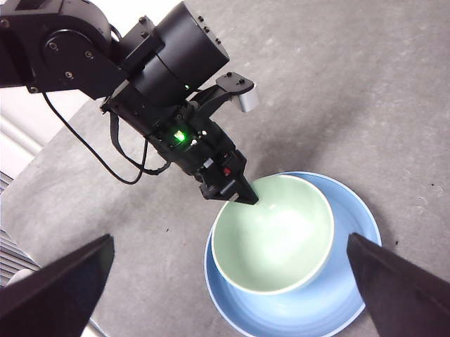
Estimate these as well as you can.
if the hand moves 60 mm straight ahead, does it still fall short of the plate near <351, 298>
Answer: yep
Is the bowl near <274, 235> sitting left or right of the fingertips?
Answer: right
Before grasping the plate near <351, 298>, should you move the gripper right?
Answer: yep
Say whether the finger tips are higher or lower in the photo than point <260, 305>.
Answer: higher
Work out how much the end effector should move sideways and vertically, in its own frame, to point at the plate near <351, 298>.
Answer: right 119 mm and down 163 mm
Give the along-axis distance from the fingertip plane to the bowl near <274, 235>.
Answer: 215 mm
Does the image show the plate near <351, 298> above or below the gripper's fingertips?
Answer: below
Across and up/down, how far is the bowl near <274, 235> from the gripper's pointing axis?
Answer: right 51 mm and down 138 mm
